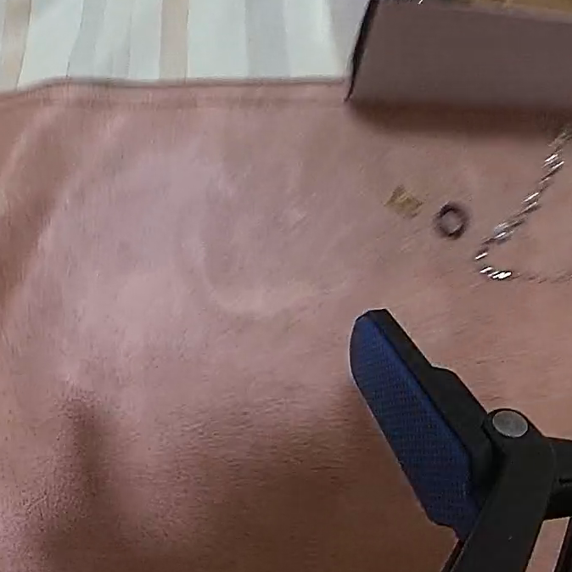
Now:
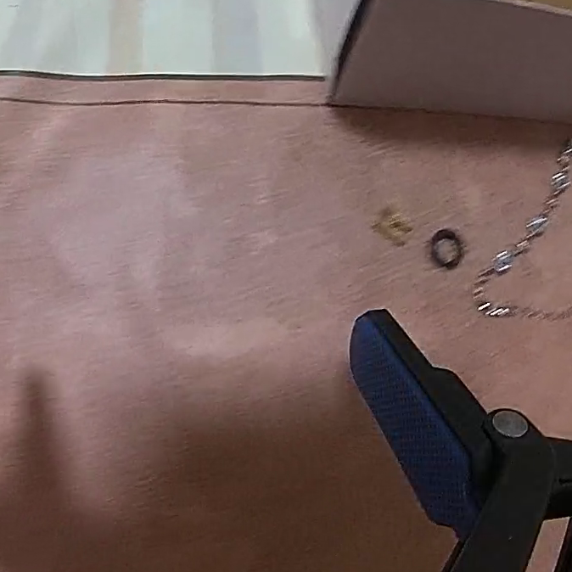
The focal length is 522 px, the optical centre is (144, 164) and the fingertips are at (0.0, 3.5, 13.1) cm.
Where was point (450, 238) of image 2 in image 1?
[455, 212]
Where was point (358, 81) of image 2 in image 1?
[370, 81]
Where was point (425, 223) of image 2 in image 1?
[433, 200]
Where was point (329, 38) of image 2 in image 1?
[345, 45]
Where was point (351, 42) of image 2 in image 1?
[361, 49]
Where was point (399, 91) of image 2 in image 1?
[406, 89]
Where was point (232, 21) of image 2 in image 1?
[263, 32]
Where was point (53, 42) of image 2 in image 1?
[111, 53]
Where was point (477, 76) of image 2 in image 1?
[472, 73]
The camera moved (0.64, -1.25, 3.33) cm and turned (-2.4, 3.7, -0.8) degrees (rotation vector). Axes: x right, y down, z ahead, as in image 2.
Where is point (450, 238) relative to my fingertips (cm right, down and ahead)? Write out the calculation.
Match in image 1: (455, 212)
Lens distortion: large, but it has little effect on this depth
Without the rotation = (455, 212) rotated by (2.4, -3.7, 0.8) degrees = (410, 193)
Disparity in y = 193 - 238 = -45 px
Pixels from centre = 193 - 164 = 29 px
Depth = (focal length · move down - pixels from centre · move ahead) / disparity = (522 · (-1.25) - 29 · 3.33) / (-45) = (-652.5 - 96.57) / (-45) = -749.07 / (-45) = 16.6 cm
Right of the camera ≈ 11.2 cm
Down from the camera ≈ 2.7 cm
From the fingertips = (right, down, depth) - fingertips = (11.2, 2.7, 16.6) - (0.0, 3.5, 13.1) = (11.2, -0.8, 3.5) cm
Between the fingers? no
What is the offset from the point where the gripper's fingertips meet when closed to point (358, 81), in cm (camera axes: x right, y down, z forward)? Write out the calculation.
Match in image 1: (370, 81)
Lens distortion: too large to triangulate
Depth ≈ 16.0 cm
Right of the camera ≈ 7.0 cm
Down from the camera ≈ -2.7 cm
From the fingertips = (right, down, depth) - fingertips = (7.0, -2.7, 16.0) - (0.0, 3.5, 13.1) = (7.0, -6.2, 2.9) cm
Between the fingers? no
